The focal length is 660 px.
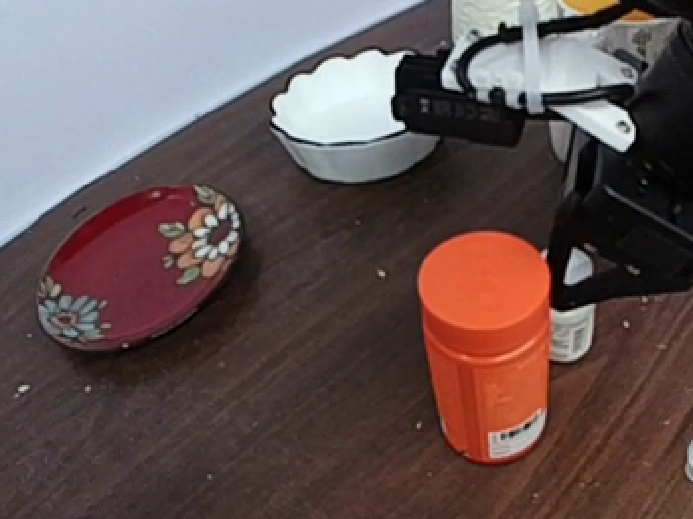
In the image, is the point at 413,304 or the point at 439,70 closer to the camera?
the point at 439,70

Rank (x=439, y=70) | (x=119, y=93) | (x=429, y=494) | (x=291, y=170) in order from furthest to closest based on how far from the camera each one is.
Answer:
(x=119, y=93)
(x=291, y=170)
(x=429, y=494)
(x=439, y=70)

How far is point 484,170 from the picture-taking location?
0.468 metres

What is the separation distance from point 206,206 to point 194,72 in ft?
0.655

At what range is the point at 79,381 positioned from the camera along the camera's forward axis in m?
0.401

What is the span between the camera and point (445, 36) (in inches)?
25.20

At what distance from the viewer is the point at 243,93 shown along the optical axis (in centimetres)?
62.7

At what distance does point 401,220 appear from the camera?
17.59 inches

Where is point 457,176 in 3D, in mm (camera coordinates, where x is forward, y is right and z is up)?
(468, 78, 59)

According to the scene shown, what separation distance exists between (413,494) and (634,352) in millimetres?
142

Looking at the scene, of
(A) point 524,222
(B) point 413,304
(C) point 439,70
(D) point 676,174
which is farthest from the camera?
(A) point 524,222

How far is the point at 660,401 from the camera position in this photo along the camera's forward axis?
30.7 centimetres

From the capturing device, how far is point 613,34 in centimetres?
36.4

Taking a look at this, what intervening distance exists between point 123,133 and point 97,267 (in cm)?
17.8

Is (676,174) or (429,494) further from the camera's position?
(429,494)

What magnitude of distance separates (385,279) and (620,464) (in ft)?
0.601

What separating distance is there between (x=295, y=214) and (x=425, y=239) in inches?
3.96

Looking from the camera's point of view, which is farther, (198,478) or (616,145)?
(198,478)

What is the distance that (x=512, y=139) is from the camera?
252 mm

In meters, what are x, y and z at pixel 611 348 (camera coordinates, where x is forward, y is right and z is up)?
(0.338, 0.143, -0.048)

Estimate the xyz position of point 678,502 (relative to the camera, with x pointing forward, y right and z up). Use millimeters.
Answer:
(267, 152, -114)

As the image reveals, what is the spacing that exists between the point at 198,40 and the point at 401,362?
39.7cm

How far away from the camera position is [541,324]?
24.5 cm
